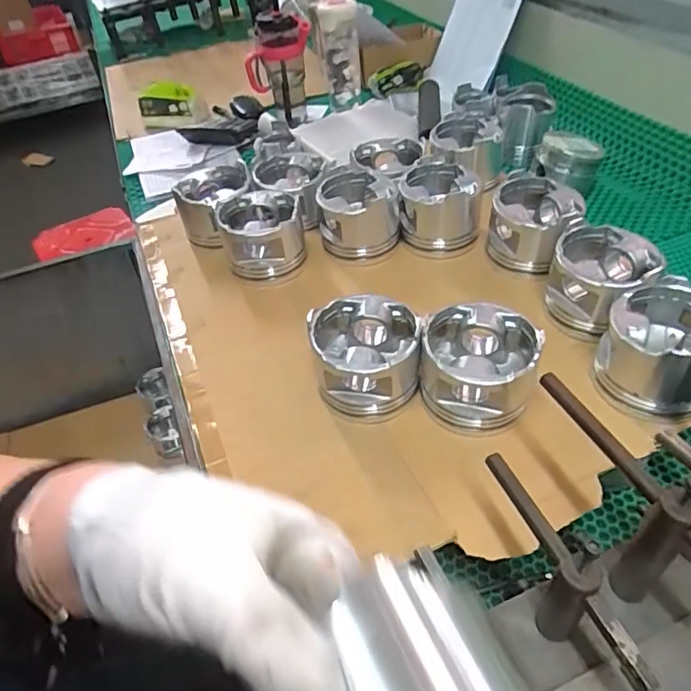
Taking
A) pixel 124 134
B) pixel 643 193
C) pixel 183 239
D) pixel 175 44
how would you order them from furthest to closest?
1. pixel 175 44
2. pixel 124 134
3. pixel 643 193
4. pixel 183 239

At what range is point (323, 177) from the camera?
2.252 feet

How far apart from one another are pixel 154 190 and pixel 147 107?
32.5 centimetres

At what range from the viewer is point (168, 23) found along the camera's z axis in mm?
1743

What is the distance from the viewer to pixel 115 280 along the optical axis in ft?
3.750

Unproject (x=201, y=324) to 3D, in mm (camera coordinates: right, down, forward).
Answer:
(-169, -25, 628)

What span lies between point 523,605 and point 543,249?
0.392 metres

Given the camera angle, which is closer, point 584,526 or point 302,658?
point 302,658

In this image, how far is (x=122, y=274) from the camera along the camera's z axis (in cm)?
113.7

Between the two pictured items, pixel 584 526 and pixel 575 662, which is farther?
pixel 584 526

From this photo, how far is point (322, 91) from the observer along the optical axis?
4.278 feet

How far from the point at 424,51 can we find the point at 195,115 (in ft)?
1.981

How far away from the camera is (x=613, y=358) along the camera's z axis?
488mm

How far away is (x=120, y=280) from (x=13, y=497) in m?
0.991

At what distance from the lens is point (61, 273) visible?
3.662 ft

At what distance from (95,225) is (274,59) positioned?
0.838 metres

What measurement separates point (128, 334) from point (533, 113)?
3.165ft

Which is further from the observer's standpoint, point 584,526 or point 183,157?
point 183,157

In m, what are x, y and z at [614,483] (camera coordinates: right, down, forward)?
(0.268, 0.138, 0.531)

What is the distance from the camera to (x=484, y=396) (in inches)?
18.29

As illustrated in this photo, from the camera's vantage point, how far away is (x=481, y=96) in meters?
1.082

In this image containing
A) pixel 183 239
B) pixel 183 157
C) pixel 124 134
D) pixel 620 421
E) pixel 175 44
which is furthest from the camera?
pixel 175 44

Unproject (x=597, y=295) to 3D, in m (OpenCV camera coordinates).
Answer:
(0.249, -0.049, 0.527)
